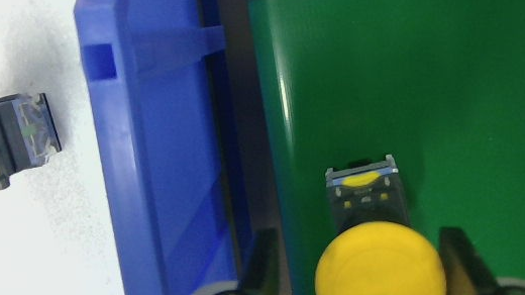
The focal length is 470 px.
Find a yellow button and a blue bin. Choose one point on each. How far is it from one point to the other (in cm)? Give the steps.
Yellow button: at (380, 273), depth ≈ 14.6 cm
Blue bin: at (146, 44), depth ≈ 15.3 cm
Difference in the image plane ≈ 10.4 cm
Depth difference = 15.3 - 14.6 = 0.7 cm
Total distance = sqrt(difference in the image plane^2 + depth difference^2) = sqrt(10.4^2 + 0.7^2) = 10.4 cm
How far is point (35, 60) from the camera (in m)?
0.245
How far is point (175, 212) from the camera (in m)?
0.181
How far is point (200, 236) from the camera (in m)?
0.212
